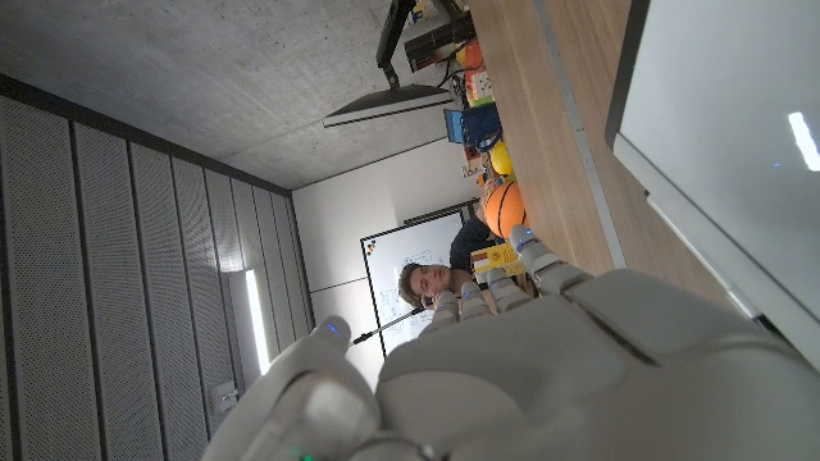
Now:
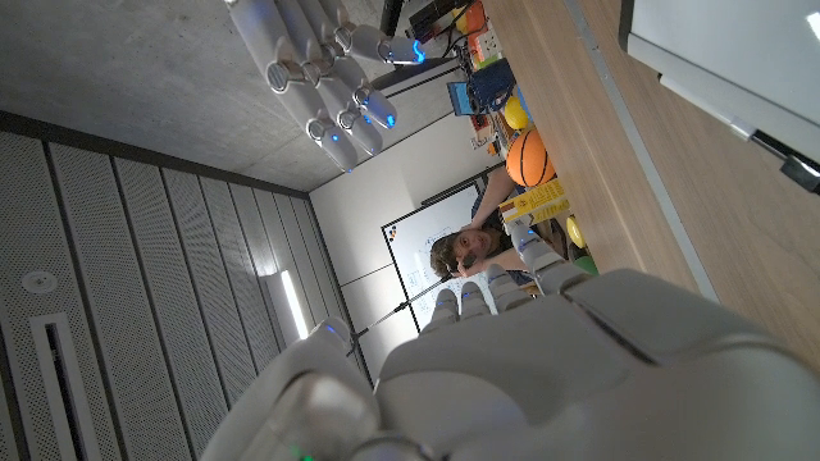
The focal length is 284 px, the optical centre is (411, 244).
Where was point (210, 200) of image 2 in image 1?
[182, 184]
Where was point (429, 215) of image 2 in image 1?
[411, 235]
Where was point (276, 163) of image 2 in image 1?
[259, 156]
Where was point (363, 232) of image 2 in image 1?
[341, 241]
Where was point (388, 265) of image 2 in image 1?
[362, 279]
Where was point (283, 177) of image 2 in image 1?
[266, 171]
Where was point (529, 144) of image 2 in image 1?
[510, 196]
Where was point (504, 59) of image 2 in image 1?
[495, 104]
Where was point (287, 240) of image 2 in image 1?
[260, 237]
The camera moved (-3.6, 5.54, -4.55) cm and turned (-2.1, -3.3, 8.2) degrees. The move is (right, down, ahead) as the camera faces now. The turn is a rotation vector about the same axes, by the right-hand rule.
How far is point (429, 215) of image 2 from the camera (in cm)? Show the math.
Match in image 1: (411, 235)
Lens distortion: small
Corrected for the turn = (411, 235) rotated by (2.1, 3.3, -8.2) degrees = (425, 223)
Disparity in y = 223 - 215 = 8 px, too small to triangulate
Depth ~ 205.9 cm
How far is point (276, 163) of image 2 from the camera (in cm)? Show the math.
Match in image 1: (259, 156)
Lens distortion: small
Corrected for the turn = (259, 156) rotated by (2.1, 3.3, -8.2) degrees = (267, 168)
Disparity in x = 267 - 276 = -9 px, too small to triangulate
Depth ~ 202.7 cm
